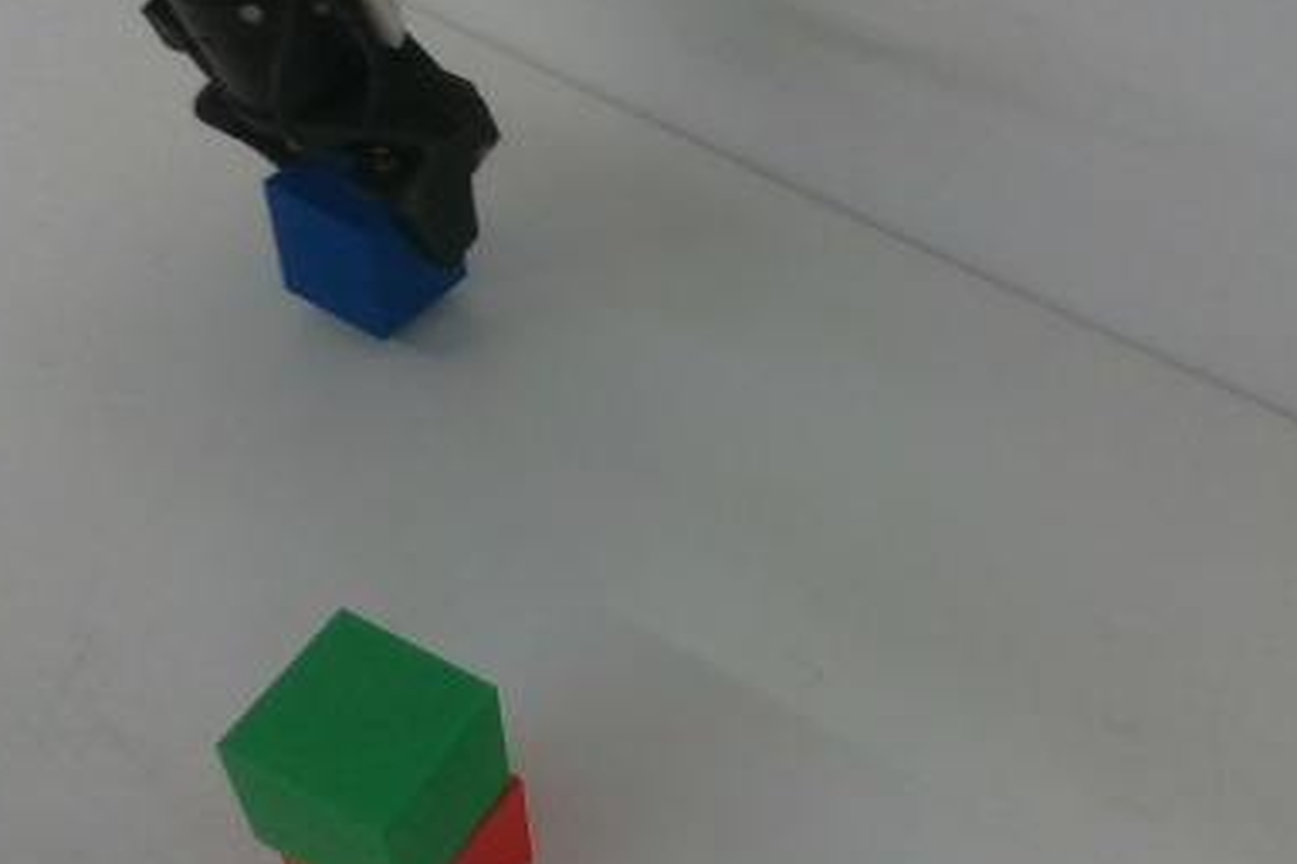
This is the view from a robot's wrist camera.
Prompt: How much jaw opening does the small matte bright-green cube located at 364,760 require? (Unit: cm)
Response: 6.7 centimeters

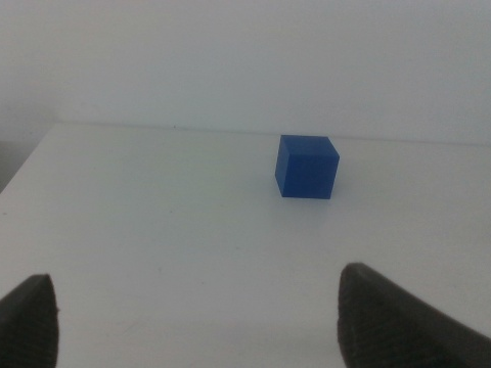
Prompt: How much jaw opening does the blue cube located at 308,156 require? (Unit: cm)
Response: 6.1 centimeters

